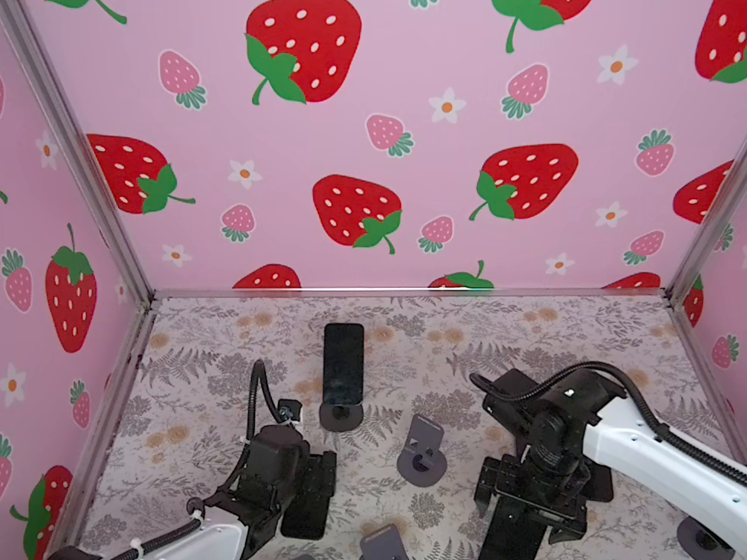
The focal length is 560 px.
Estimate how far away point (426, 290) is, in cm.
128.6
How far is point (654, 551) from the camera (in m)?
0.877
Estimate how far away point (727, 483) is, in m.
0.474
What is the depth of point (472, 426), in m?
1.028
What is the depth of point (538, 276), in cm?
125.1
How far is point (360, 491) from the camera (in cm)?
94.2
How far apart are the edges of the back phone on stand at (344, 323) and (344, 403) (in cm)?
14.0
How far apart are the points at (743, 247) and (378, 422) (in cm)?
76.6
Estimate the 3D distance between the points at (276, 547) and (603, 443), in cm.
55.9
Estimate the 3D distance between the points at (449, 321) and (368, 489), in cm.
41.9
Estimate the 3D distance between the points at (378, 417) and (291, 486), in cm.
29.4
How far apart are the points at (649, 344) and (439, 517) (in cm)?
58.9
